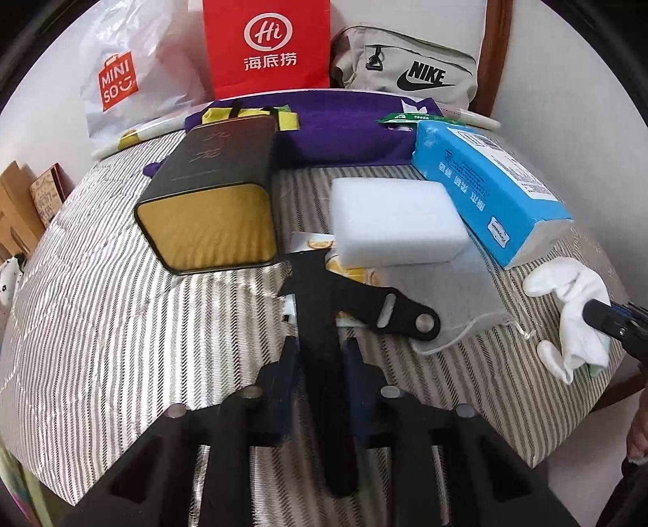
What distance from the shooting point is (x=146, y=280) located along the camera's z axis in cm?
14.6

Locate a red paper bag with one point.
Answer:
(267,45)

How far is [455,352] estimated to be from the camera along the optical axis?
0.411ft

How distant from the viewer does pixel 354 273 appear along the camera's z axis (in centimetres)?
14.7

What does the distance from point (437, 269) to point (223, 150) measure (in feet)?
0.52

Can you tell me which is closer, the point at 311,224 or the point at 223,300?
the point at 223,300

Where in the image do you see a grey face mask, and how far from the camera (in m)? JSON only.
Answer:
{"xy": [474, 308], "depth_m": 0.141}

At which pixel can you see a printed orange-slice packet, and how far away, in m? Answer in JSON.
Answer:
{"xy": [320, 245], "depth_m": 0.161}

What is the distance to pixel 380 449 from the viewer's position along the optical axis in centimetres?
9.7

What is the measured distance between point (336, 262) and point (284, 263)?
0.03m

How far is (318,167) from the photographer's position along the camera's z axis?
228mm

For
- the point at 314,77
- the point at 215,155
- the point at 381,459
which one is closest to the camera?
the point at 381,459

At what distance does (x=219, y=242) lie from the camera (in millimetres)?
133

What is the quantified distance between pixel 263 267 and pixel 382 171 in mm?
162

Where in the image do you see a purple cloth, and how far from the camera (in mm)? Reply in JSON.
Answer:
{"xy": [336, 130], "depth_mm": 203}

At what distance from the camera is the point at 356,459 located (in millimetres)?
90

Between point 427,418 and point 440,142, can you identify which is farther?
point 440,142

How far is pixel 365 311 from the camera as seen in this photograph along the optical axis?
13.4 centimetres

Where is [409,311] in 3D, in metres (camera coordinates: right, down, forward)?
(0.050, 0.017, 0.132)

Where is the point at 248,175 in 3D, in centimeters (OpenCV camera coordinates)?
(-3.5, -5.1, 10.9)

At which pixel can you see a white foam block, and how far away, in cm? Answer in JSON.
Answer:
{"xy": [395, 227], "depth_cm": 12.8}

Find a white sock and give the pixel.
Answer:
(579, 312)

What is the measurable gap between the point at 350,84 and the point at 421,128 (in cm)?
31.5
